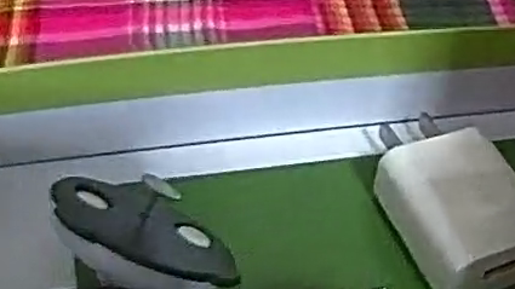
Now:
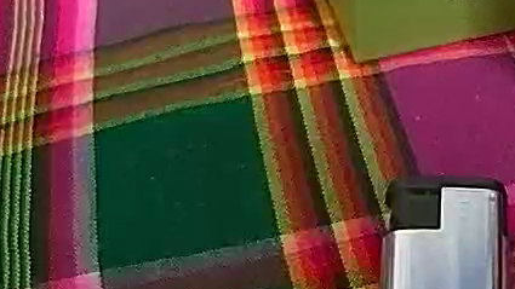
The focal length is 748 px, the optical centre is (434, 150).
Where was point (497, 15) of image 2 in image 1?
out of view
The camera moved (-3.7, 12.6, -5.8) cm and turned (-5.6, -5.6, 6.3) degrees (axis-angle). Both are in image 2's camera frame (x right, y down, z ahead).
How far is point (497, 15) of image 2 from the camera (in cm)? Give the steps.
In image 1: out of view, so can't triangulate
Estimated depth ≈ 17.3 cm
